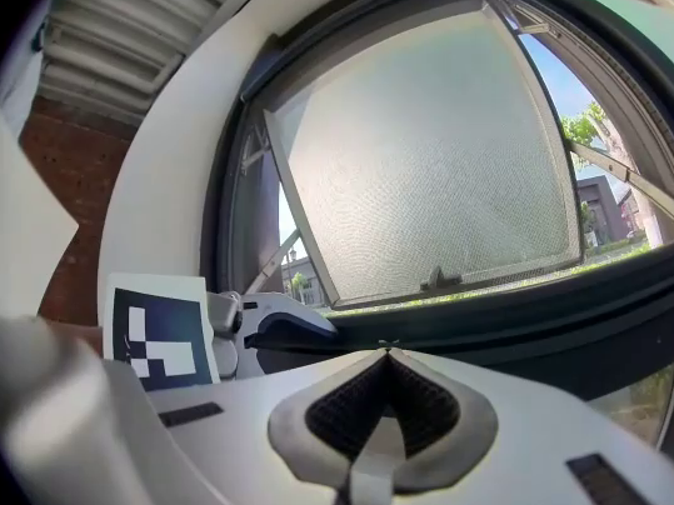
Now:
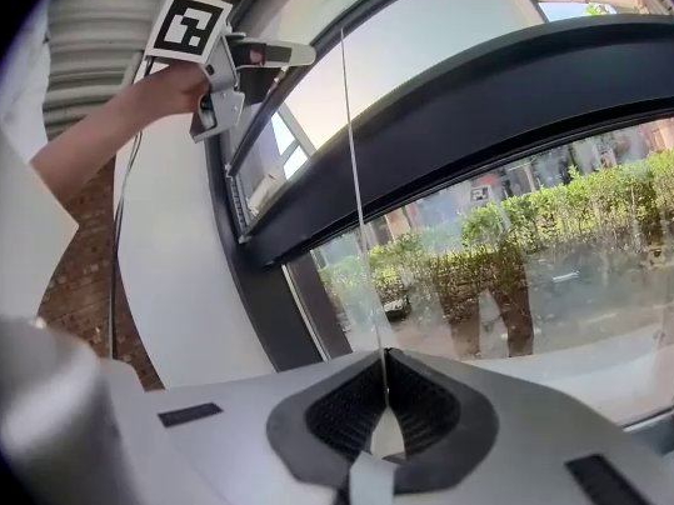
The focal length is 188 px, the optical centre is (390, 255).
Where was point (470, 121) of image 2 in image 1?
hidden
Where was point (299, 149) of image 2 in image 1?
[299, 241]
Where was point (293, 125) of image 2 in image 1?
[298, 213]
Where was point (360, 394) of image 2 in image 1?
on the gripper
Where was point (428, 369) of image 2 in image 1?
on the gripper
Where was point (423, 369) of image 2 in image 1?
on the gripper
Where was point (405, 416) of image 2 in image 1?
on the gripper
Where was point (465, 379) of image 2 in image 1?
on the gripper
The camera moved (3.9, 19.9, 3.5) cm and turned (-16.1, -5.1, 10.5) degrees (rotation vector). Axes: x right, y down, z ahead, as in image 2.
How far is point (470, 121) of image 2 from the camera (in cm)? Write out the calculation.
Same point in image 1: hidden, so can't triangulate
Estimated depth ≈ 13.9 cm
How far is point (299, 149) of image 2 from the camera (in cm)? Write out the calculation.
Same point in image 1: (299, 241)
Lens distortion: too large to triangulate
Estimated depth ≈ 56.6 cm
